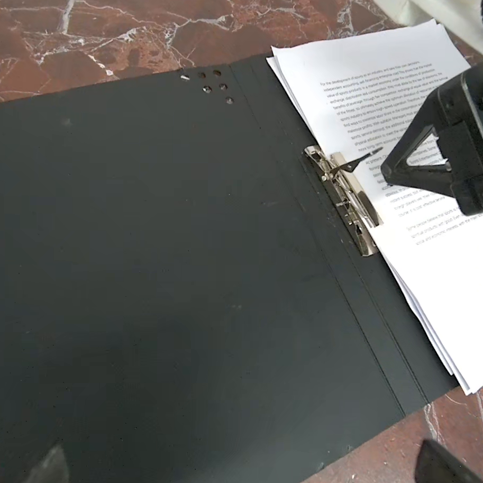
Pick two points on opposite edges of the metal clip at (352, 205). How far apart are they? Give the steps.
True span ≈ 9.1 cm
Opposite edges: (321, 149), (377, 249)
Span in the image = √((377 - 321)² + (249 - 149)²) = 115 px
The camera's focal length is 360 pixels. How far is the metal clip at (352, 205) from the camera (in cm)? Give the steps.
Depth = focal length · true span / span in the image = 360 · 9.1 / 115 = 28.5 cm
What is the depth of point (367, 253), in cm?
27.7
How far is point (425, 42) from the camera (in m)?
0.389
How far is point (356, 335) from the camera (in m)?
0.251
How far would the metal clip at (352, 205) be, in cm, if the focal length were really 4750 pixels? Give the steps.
Depth = focal length · true span / span in the image = 4750 · 9.1 / 115 = 375.9 cm
